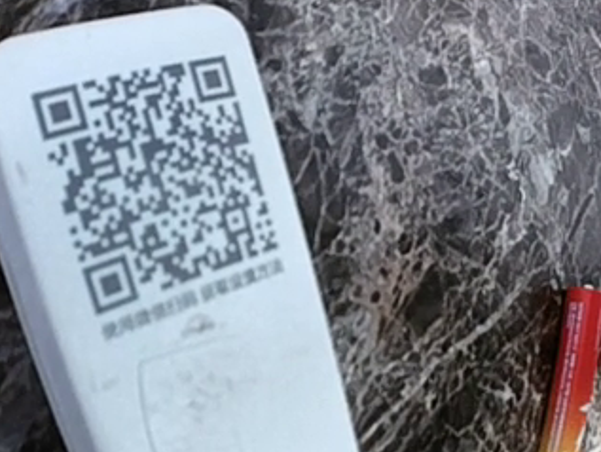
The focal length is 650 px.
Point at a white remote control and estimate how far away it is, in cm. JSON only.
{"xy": [126, 150], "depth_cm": 7.0}
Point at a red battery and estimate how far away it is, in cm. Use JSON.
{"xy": [571, 392], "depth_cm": 13.4}
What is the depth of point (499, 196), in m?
0.130
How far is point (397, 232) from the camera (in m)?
0.117
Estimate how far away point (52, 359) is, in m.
0.072
